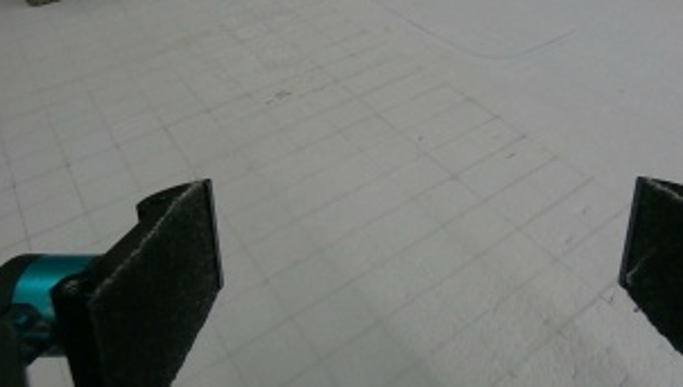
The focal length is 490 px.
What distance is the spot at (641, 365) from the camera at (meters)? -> 0.154 meters
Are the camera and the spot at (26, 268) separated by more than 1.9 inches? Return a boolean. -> true
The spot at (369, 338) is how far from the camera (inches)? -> 6.6 inches
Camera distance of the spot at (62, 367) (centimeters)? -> 16.9 centimeters
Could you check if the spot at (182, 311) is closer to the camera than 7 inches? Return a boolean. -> true
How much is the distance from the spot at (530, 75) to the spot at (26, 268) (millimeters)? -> 265 millimeters
